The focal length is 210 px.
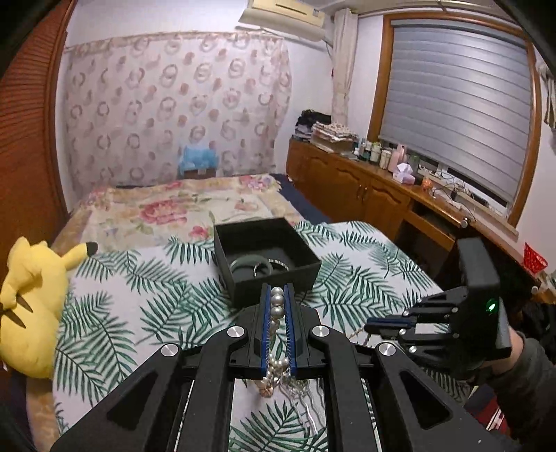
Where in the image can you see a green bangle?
(243, 262)

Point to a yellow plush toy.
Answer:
[31,298]

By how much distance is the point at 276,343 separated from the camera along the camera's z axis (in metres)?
0.242

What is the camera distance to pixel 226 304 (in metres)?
0.281

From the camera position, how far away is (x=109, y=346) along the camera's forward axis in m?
0.180

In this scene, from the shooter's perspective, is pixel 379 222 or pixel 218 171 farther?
pixel 218 171

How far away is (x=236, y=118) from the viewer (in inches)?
72.06

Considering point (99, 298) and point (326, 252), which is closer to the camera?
point (99, 298)

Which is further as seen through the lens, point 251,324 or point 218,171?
point 218,171

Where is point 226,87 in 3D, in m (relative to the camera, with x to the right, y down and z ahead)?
(-0.488, -1.396, 1.613)

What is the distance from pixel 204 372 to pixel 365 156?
197.3cm

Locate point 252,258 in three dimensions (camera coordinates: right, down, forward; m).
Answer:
(-0.041, 0.035, 0.339)

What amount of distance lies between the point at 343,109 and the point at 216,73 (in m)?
1.296

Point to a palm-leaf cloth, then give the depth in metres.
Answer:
[138,296], 0.257 metres

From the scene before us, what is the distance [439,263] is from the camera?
123.7cm

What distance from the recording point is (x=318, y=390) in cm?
19.4

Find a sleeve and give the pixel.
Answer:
[521,379]

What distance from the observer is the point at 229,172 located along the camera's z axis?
2.092 m

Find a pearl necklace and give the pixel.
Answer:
(277, 301)

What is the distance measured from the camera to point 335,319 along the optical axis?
0.285 metres

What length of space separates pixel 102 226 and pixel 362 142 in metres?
2.106

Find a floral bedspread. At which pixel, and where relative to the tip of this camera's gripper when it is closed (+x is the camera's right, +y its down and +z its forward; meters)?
[166, 208], offset (-0.596, -0.187, 0.905)

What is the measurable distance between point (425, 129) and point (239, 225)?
179.5 centimetres
